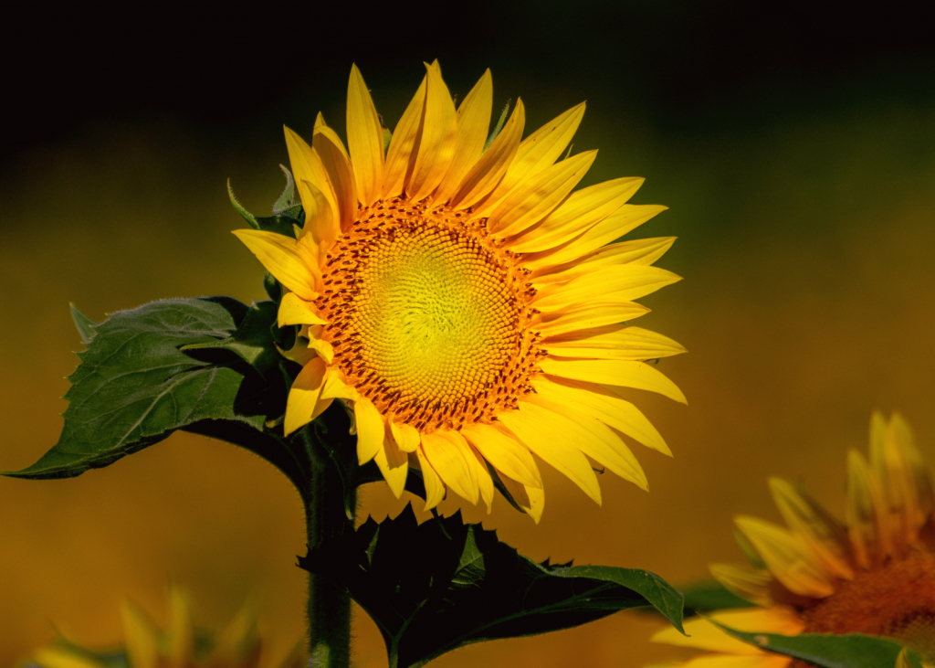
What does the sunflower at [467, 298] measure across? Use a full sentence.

To fit around the sunflower at [467, 298], the fingers should spread 0.197 m.

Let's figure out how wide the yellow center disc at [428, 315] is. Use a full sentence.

In reality, the yellow center disc at [428, 315] is 0.096 m wide.

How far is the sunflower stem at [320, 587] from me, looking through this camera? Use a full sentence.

Relative to the camera, the sunflower stem at [320, 587] sits at a depth of 0.546 m.

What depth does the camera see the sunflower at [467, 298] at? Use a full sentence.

From where the picture was taken, the sunflower at [467, 298] is about 0.574 m away.

